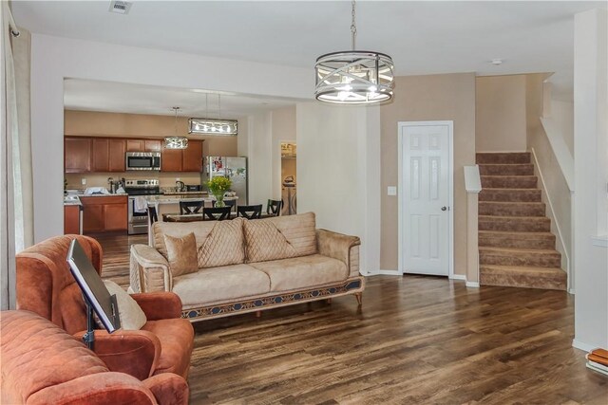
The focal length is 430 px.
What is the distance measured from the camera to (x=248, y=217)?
665cm

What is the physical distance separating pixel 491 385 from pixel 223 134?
575 centimetres

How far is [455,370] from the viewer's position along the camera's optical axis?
307 centimetres

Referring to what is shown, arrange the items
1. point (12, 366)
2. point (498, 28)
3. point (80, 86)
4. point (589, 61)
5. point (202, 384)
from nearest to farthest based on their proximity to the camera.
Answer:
point (12, 366)
point (202, 384)
point (589, 61)
point (498, 28)
point (80, 86)

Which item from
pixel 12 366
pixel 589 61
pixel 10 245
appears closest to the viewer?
pixel 12 366

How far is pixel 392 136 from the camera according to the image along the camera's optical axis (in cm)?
596

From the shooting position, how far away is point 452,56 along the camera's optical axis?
5023 mm

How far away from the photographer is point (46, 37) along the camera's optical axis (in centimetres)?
431

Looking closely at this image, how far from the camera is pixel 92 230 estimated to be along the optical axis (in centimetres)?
942

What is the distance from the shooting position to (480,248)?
5.93m

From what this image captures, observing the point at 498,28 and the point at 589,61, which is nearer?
the point at 589,61

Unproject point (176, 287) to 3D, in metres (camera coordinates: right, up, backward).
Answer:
(-1.09, -0.73, -3.67)

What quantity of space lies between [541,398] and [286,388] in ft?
5.20

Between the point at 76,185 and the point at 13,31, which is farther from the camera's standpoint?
the point at 76,185

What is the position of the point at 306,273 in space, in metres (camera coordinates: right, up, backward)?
(0.02, -0.71, -4.29)

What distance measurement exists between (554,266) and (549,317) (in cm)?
157

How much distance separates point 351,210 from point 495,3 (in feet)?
10.8

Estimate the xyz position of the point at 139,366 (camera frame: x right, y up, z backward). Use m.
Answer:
(-0.77, -0.77, -2.03)

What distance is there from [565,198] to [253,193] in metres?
6.79

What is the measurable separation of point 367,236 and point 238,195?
522cm

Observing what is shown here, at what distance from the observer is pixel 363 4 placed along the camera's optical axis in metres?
3.52

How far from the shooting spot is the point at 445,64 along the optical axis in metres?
5.34

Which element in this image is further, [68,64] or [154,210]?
[154,210]
